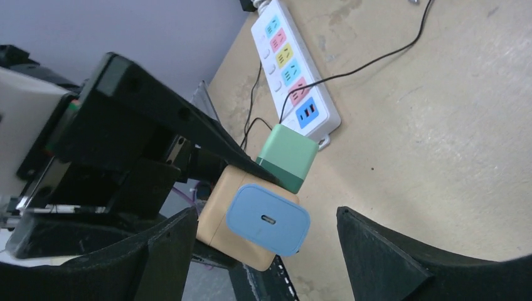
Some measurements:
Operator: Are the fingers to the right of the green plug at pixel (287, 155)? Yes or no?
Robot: no
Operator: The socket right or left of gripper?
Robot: left
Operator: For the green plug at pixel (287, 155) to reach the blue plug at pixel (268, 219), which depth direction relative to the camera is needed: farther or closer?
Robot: closer
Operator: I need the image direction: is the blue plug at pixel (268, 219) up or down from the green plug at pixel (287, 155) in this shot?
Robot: down
